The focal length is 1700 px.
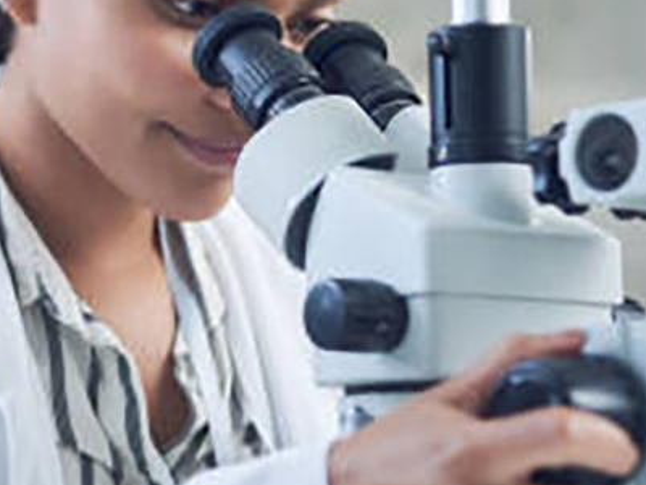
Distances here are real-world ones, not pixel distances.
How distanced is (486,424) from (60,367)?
60 cm

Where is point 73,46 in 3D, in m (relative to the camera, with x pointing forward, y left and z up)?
(1.10, 0.16, 0.13)

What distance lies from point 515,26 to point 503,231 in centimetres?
9

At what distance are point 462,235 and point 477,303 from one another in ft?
0.10

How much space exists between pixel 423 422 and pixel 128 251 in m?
0.68

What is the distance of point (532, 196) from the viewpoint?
2.43 ft

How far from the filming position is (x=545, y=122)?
78 centimetres

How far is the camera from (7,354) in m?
1.07

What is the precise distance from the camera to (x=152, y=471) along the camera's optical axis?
1.16 m

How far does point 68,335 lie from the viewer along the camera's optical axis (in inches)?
46.5

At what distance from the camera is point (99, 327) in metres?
1.18

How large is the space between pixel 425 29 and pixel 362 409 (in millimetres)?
169

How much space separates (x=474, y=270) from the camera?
2.33 feet

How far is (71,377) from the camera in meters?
1.16

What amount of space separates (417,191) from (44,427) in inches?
16.5

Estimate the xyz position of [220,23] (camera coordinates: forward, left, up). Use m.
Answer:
(0.89, 0.05, 0.11)

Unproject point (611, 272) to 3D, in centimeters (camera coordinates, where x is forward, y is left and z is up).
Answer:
(77, -13, -1)

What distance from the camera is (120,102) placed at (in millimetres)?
1063
